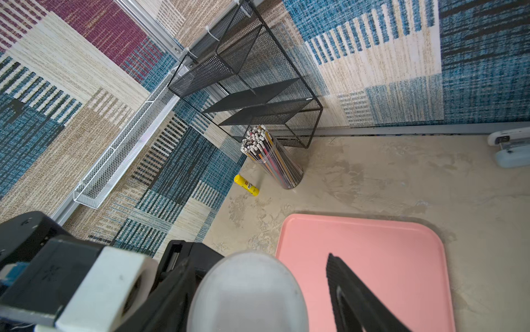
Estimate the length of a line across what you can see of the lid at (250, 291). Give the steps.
Physical size ≈ 5.4 cm
Edge pixels: (196, 291), (301, 291)
Size in the image = 301 − 196 = 105 px
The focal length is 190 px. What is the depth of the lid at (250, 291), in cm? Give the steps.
Distance = focal length × physical size / size in the image = 190 × 5.4 / 105 = 9.8 cm
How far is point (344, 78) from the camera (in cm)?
43.6
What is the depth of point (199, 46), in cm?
51.2
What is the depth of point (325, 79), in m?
0.464
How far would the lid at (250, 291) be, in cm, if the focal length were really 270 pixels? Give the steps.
Distance = focal length × physical size / size in the image = 270 × 5.4 / 105 = 13.9 cm
